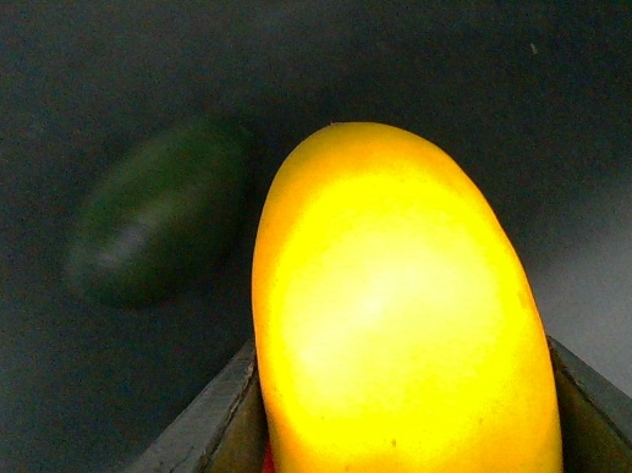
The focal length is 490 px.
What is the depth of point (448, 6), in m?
0.256
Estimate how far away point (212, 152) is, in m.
0.233
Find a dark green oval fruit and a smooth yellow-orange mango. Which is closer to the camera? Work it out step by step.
Dark green oval fruit: at (160, 227), depth ≈ 20.8 cm
Smooth yellow-orange mango: at (391, 333), depth ≈ 7.2 cm
Depths: 7.2 < 20.8
Closer: smooth yellow-orange mango
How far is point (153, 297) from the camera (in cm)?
22.2
